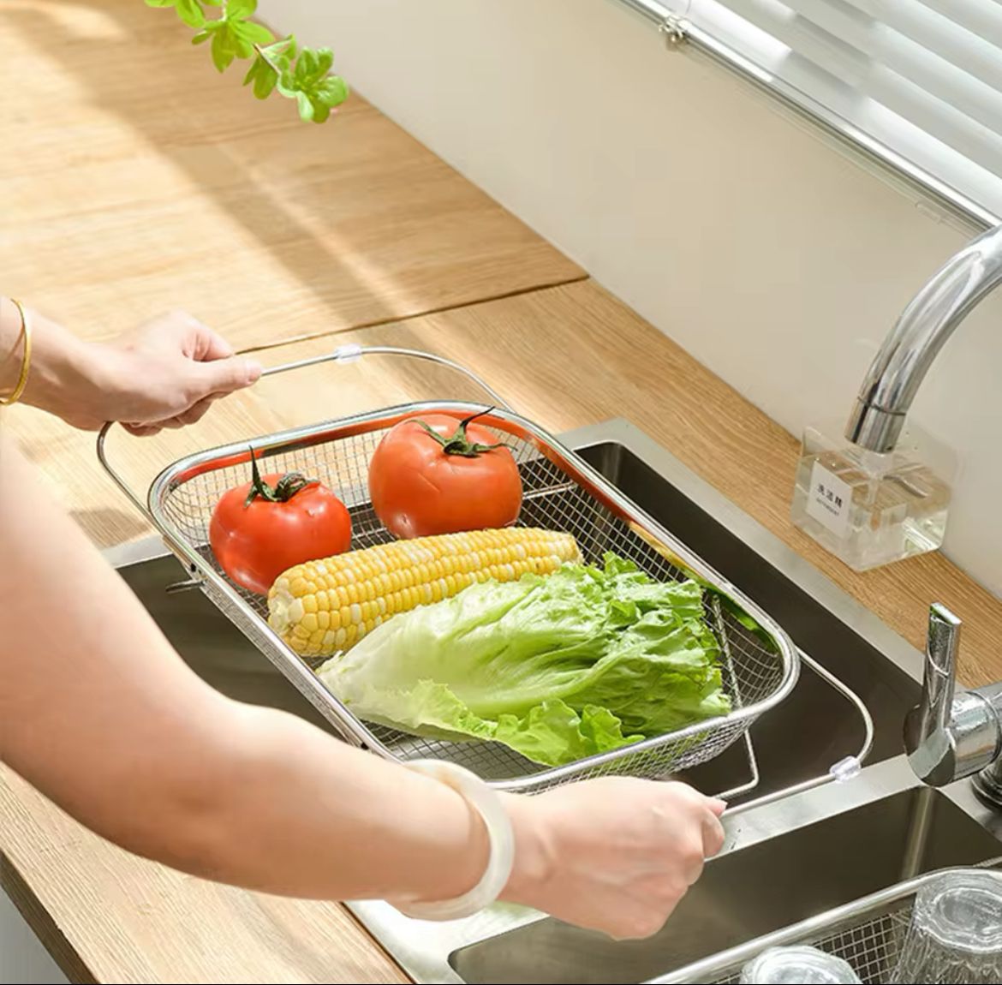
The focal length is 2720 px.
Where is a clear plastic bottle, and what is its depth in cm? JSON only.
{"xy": [873, 497], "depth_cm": 147.6}
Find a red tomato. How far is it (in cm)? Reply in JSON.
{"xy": [443, 478], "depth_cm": 145.4}
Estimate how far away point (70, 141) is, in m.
1.89
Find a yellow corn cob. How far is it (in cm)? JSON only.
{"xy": [400, 582], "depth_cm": 140.4}
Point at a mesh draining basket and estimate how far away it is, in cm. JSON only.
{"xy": [540, 508], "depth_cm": 152.9}
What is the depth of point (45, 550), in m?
1.03
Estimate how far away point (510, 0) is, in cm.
177.5
